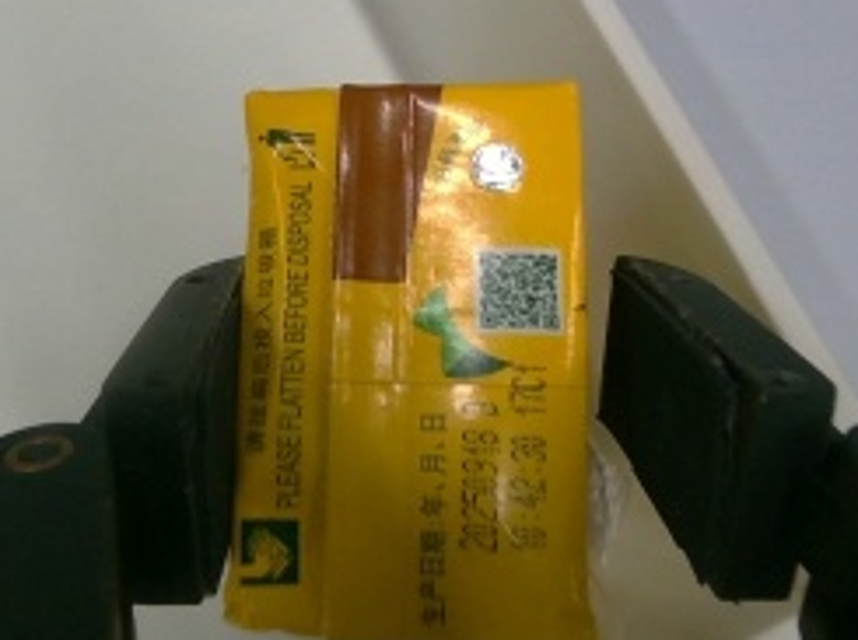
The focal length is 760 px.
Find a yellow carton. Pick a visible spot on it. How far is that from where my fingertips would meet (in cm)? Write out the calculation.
Where the fingertips would meet: at (451, 337), depth ≈ 11.2 cm
Yellow carton: at (411, 515), depth ≈ 9.0 cm
Ahead = object depth − fingertip depth = 9.0 − 11.2 = -2.2 cm
Right of the fingertips ≈ -0.6 cm
Down from the fingertips ≈ 2.0 cm
Distance = √(ahead² + right² + down²) = √((-2.2)² + (-0.6)² + 2.0²) = 3.0 cm
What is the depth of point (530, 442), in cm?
8.8
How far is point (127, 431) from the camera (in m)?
0.067
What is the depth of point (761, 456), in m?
0.071
